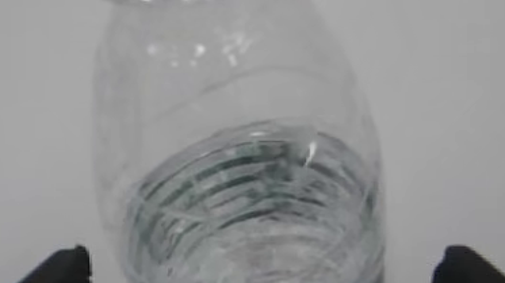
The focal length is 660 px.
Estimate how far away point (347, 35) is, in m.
0.340
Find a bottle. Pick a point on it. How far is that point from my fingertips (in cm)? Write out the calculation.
Where the fingertips would meet: at (255, 271), depth: about 12.1 cm
Bottle: at (244, 102), depth: about 31.4 cm
Ahead = object depth - fingertip depth = 31.4 - 12.1 = 19.3 cm
Right of the fingertips: about -0.7 cm
Down from the fingertips: about -4.0 cm
Straight-line distance = sqrt(ahead^2 + right^2 + down^2) = sqrt(19.3^2 + (-0.7)^2 + (-4.0)^2) = 19.7 cm
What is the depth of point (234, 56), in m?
0.342
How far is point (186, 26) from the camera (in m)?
0.368
